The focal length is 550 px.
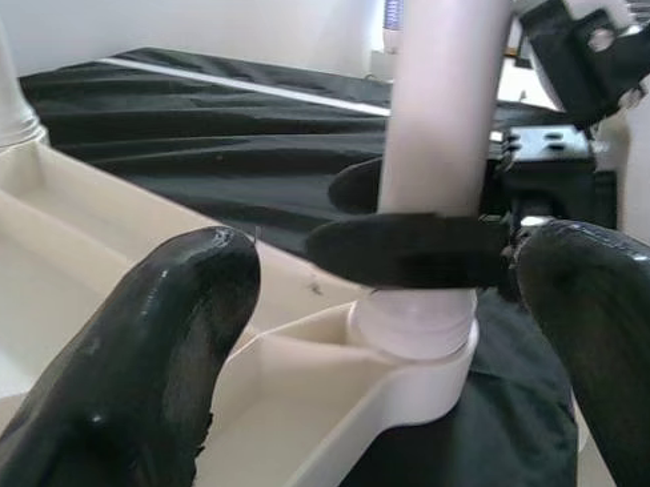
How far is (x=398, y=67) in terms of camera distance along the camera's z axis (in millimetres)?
184

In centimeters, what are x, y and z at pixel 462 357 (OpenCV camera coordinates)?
(6.1, 5.0, 23.7)

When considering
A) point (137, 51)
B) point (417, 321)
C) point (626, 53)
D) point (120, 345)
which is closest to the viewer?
point (120, 345)

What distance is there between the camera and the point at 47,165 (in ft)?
1.272

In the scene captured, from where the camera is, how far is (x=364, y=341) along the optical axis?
0.772 ft

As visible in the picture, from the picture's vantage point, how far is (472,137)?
0.179 m

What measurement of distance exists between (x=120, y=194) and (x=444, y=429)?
0.247 metres

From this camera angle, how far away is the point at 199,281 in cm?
7.7

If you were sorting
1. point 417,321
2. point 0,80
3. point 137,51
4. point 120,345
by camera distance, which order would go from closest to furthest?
point 120,345 → point 417,321 → point 0,80 → point 137,51

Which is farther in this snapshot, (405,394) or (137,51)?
(137,51)

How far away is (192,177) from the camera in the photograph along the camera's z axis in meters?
0.510

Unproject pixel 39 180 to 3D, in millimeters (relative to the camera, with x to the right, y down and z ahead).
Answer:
(-206, -46, 392)

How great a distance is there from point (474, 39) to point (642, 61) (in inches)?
1.93

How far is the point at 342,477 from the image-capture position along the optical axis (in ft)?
0.726

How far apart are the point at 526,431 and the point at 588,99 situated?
0.166 metres

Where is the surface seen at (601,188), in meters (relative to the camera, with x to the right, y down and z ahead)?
(0.086, -0.017, 0.163)

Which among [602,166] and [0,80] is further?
[0,80]

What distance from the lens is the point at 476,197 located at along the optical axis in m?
0.189

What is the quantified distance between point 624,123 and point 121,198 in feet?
0.986

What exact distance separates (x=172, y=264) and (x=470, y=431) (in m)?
0.212

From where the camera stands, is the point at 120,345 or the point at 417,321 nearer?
the point at 120,345

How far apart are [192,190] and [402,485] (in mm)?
327

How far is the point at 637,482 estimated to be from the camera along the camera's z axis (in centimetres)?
6.9
